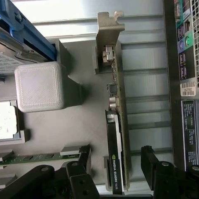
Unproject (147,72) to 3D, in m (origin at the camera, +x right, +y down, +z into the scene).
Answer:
(0.071, -0.039, 0.238)

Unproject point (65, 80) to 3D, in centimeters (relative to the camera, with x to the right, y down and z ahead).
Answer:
(-2.1, -1.2, 10.5)

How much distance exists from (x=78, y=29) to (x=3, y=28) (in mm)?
153

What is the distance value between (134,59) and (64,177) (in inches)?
7.55

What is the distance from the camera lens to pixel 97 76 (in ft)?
0.77

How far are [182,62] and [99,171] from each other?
0.624 ft

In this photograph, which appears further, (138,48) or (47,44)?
(138,48)

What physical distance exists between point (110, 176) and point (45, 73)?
159 mm

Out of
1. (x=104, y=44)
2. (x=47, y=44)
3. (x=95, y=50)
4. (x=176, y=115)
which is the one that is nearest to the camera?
(x=104, y=44)

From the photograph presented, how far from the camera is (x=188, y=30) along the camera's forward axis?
191 mm

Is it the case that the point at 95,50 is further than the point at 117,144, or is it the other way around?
the point at 95,50

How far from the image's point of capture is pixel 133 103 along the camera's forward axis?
0.785 ft

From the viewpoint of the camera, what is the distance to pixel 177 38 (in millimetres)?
217

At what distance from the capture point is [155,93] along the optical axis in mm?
237

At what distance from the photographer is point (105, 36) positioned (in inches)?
5.15

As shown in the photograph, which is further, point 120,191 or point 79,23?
point 79,23

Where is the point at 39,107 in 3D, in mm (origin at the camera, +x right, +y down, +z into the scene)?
(-34, 4, 96)

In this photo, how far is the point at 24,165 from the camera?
240 millimetres

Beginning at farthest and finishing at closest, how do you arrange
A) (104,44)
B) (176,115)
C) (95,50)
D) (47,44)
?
(176,115), (95,50), (47,44), (104,44)

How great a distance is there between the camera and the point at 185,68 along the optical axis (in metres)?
0.20

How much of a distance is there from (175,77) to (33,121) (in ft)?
0.69

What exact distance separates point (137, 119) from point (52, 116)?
12.2 cm

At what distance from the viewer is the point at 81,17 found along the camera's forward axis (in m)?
0.24
